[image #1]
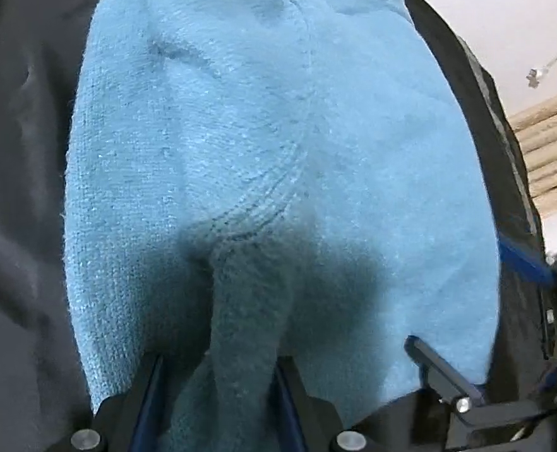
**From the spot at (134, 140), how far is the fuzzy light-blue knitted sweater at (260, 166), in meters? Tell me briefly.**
Roughly 0.040 m in a straight line.

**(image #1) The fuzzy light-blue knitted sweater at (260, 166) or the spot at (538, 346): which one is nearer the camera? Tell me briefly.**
the fuzzy light-blue knitted sweater at (260, 166)

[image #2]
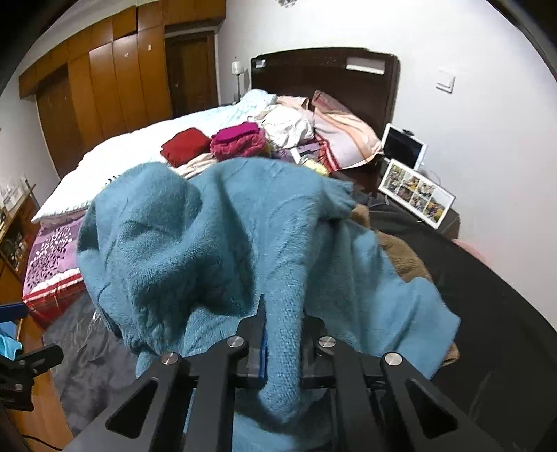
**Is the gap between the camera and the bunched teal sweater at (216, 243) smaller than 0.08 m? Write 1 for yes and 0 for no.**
0

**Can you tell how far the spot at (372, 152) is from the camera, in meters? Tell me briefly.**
That's 0.838 m.

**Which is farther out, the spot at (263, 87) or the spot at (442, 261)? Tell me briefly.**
That's the spot at (263, 87).

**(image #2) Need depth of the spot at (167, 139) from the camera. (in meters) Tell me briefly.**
I'd say 1.162 m.

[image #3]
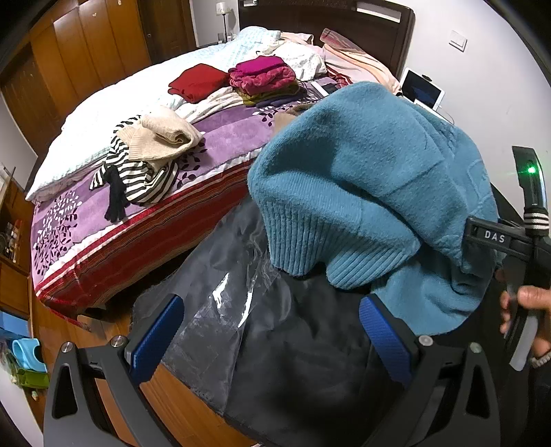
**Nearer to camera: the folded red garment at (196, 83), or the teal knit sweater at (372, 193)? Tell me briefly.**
Going with the teal knit sweater.

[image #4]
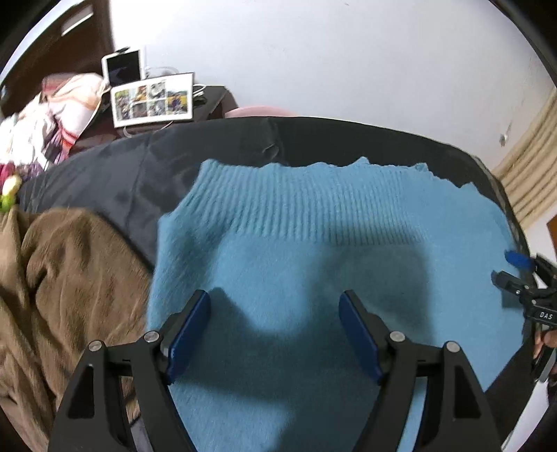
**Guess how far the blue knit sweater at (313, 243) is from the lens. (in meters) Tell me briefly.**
Maybe 0.144 m.

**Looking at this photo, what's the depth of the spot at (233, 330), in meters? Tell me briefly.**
I'd estimate 0.111 m.

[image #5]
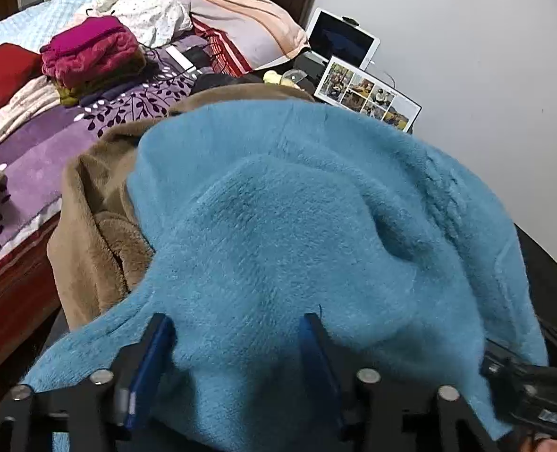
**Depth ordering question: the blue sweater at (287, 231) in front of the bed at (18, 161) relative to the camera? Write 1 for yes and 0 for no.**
1

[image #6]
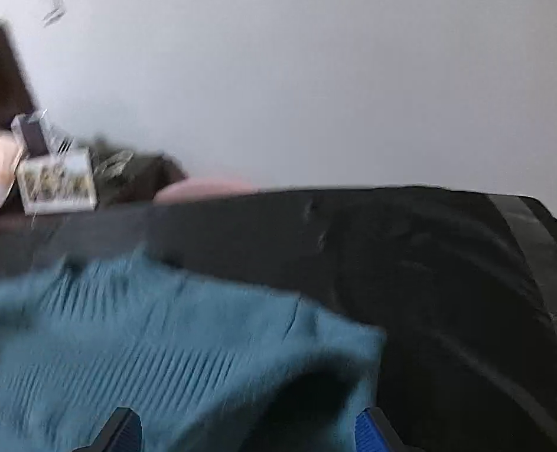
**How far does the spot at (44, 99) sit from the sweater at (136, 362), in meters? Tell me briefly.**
I'd say 1.187 m.

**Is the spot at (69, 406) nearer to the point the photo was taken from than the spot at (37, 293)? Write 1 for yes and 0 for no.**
1

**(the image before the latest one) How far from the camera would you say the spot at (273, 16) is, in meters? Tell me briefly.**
That's 0.807 m.

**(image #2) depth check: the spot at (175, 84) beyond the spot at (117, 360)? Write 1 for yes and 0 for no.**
1

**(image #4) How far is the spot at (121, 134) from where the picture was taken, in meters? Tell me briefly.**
Its depth is about 0.477 m.

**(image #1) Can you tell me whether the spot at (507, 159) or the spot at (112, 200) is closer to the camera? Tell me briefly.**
The spot at (112, 200).

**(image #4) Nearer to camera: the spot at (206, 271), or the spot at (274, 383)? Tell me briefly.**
The spot at (274, 383), it seems.

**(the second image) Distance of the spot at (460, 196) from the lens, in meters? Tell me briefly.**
I'd say 0.691 m.

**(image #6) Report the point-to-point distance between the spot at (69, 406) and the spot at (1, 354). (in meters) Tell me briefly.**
About 0.106 m apart.

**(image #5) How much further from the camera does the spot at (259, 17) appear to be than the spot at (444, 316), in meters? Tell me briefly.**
Estimated 0.688 m.

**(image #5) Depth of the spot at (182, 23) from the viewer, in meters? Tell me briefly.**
The depth is 0.914 m.

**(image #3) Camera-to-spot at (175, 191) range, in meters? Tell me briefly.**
Its depth is about 0.669 m.

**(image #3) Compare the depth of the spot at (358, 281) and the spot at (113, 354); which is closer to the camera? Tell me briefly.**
The spot at (113, 354) is nearer the lens.

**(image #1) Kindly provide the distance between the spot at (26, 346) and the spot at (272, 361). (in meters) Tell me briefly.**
About 0.085 m apart.

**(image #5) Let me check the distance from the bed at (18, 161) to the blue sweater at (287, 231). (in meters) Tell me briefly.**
approx 0.739 m

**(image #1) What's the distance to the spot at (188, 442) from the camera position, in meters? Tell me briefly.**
Approximately 0.101 m.

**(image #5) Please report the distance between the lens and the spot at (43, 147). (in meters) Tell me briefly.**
Its depth is about 0.524 m.

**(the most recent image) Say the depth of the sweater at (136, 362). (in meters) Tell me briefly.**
Roughly 0.218 m from the viewpoint.

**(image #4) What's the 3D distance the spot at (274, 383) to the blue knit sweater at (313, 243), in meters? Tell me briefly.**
Around 0.092 m.

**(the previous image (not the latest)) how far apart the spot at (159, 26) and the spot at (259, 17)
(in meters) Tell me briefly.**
Best guess: 0.391 m.

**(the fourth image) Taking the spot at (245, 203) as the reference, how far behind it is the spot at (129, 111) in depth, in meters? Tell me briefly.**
It's 0.290 m farther away.

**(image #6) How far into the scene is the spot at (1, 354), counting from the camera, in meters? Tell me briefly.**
Roughly 0.228 m.

